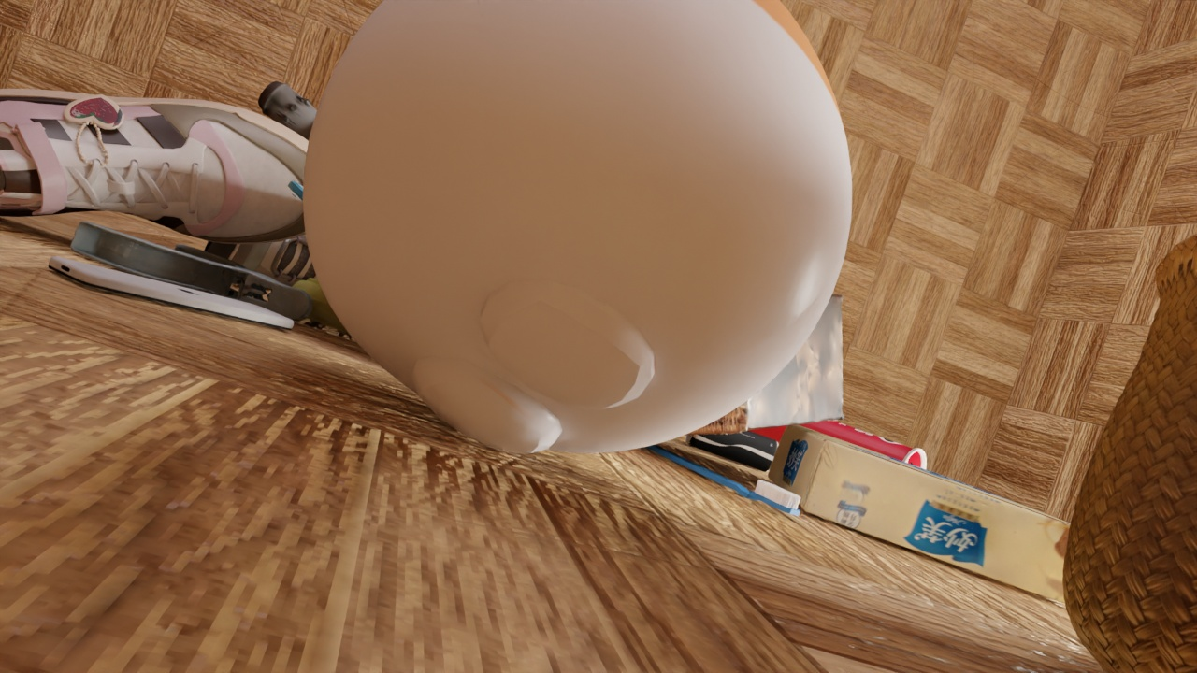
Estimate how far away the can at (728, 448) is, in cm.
79.9
